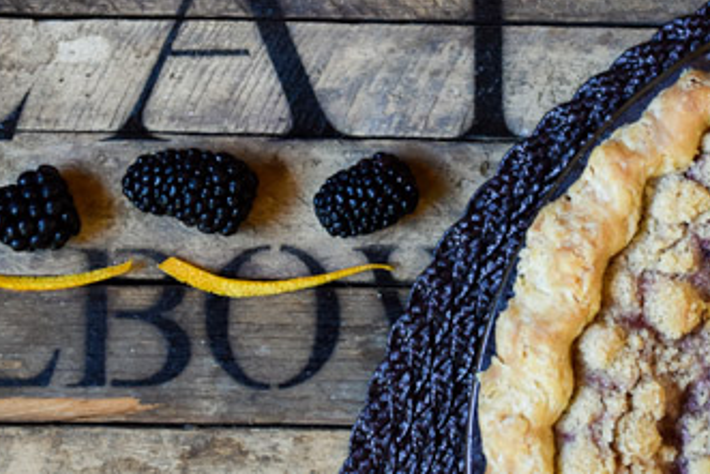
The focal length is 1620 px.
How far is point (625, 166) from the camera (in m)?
0.335
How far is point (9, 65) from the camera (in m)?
0.408
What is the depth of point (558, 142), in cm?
35.5
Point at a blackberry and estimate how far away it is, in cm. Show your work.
Position in the image: (194, 187)
Edge pixels: (125, 176), (252, 198)
Size in pixels = √((252 - 125)² + (198 - 176)²) = 129 px
Actual size ≈ 3.1 cm
Depth = focal length × actual size / size in pixels = 1620 × 3.1 / 129 = 38.9 cm
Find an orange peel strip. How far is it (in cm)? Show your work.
Position in the image: (252, 286)
Edge pixels: (159, 269), (391, 269)
Size in pixels = 391 - 159 = 232 px
Actual size ≈ 5.7 cm
Depth = focal length × actual size / size in pixels = 1620 × 5.7 / 232 = 39.8 cm
